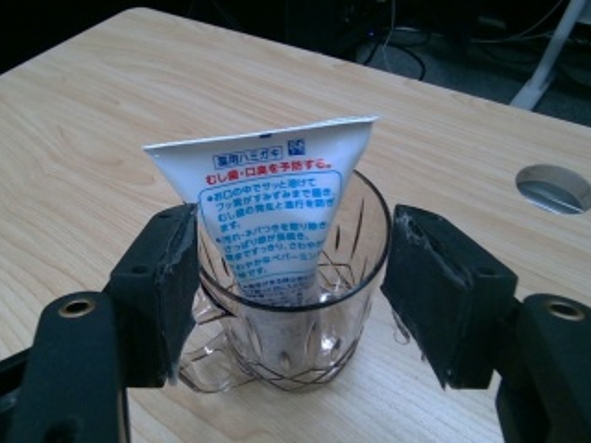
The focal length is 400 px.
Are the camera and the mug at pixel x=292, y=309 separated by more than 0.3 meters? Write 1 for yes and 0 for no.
0

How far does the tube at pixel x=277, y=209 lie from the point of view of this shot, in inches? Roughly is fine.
5 inches

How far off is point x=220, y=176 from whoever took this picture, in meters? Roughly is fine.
0.10 meters

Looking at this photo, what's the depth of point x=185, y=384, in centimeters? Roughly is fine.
21 centimeters

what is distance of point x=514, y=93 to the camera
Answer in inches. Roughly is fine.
58 inches

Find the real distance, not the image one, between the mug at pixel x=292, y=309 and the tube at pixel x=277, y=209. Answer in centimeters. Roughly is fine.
3 centimeters

